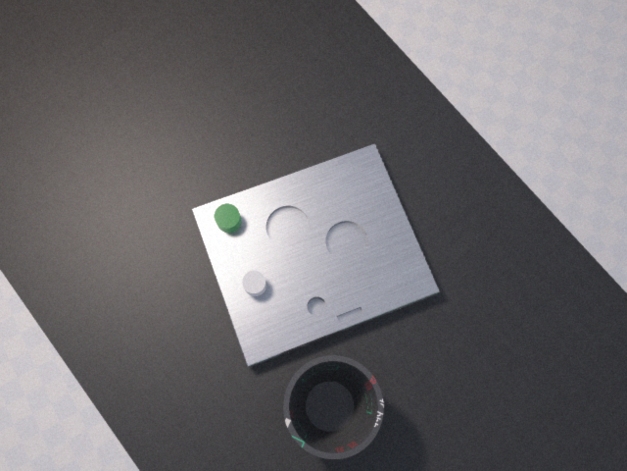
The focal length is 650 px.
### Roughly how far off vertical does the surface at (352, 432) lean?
14°.

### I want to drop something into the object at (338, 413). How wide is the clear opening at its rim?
2 inches.

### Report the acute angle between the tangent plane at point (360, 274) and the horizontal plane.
0°.

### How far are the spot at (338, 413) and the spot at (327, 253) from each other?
4 inches.

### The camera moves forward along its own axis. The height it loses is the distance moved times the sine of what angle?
75°.

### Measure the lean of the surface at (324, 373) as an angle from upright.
14°.

